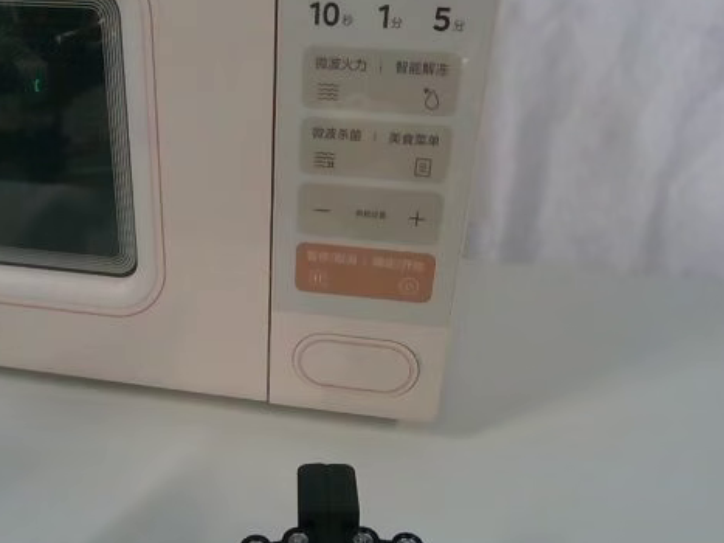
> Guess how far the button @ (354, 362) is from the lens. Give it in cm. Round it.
Close to 28 cm.
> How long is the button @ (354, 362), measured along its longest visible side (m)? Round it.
It's 0.06 m long.
